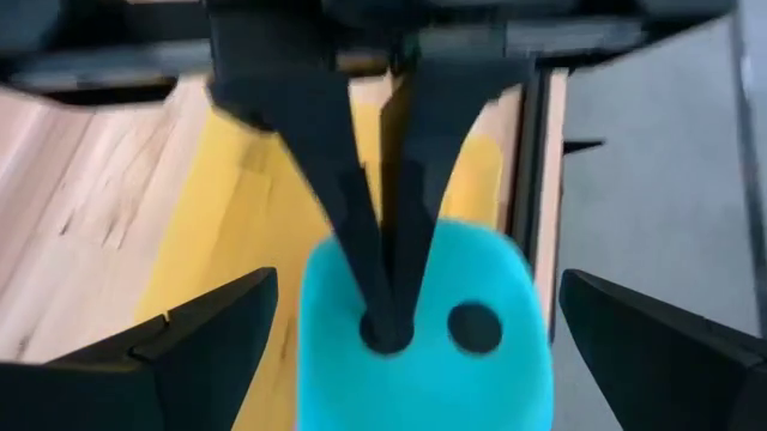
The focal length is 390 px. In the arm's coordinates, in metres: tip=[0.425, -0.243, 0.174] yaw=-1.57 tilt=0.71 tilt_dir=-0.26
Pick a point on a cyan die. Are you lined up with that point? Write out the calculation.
Cyan die: pixel (418, 323)
Going straight down, the gripper lands at: (413, 287)
Offset right in the picture ≈ 0.005 m
Offset up in the picture ≈ -0.011 m
Picture right, in the arm's axes = (cos(yaw), sin(yaw)) = (cos(-1.57), sin(-1.57)) = (0.001, -1.000)
Picture up, in the arm's axes = (-sin(yaw), cos(yaw)) = (1.000, 0.001)
Move = offset right · picture right + offset up · picture up = 0.005 · (0.001, -1.000) + (-0.011) · (1.000, 0.001) = (-0.011, -0.005) m
New position = tip + move = (0.425, -0.243) + (-0.011, -0.005) = (0.414, -0.248) m
Distance to move = √((-0.011)² + (-0.005)²) = 0.012 m
Lined up (within 0.02 m)? 0.012 < 0.02, so yes
